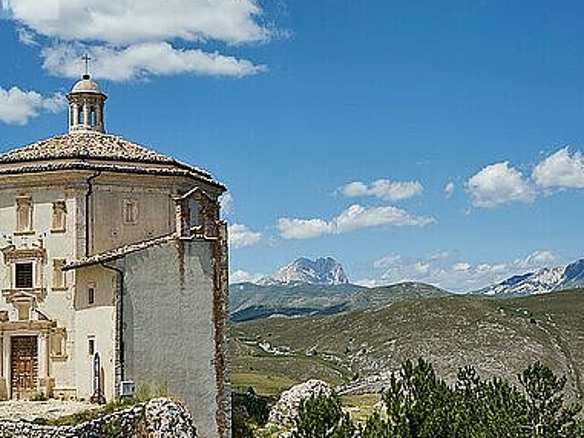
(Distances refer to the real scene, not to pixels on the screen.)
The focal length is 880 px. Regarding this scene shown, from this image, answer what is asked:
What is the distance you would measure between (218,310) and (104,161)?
9.42 metres

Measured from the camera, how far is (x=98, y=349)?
3941 cm

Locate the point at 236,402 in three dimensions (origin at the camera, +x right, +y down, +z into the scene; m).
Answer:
(-2.96, 9.82, 47.09)

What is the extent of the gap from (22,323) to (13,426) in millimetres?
10368

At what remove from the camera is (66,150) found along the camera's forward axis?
43.8m

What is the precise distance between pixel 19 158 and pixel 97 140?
183 inches

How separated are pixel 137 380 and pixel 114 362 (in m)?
1.27

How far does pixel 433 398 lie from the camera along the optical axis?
3043cm

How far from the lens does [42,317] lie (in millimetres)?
42262

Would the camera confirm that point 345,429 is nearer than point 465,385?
Yes

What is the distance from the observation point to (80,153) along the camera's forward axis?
140ft

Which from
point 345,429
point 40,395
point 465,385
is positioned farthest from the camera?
point 40,395

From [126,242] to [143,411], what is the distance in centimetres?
964

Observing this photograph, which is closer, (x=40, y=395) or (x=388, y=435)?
(x=388, y=435)

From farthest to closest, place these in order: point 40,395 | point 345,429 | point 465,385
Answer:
point 40,395
point 465,385
point 345,429

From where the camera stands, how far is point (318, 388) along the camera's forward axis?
149 ft

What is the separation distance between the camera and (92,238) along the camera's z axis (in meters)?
42.2

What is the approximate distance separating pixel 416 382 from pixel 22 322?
21.0 metres

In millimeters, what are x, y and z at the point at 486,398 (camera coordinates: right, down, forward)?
(7190, 6655, 32486)

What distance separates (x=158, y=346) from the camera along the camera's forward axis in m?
38.6

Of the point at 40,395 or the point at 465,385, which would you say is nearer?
the point at 465,385

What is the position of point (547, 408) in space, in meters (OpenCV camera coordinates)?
(9.03, 6.68, 31.04)

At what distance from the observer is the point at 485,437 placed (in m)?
28.2
